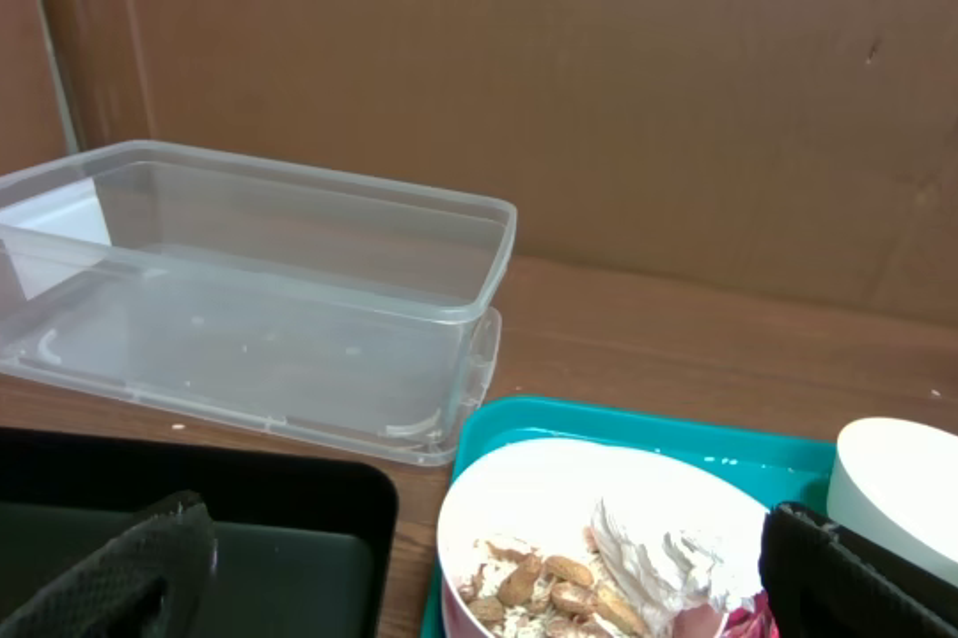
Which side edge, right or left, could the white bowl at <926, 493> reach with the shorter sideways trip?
right

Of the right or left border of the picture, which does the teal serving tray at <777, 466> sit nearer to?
right

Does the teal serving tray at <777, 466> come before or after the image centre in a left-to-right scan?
after

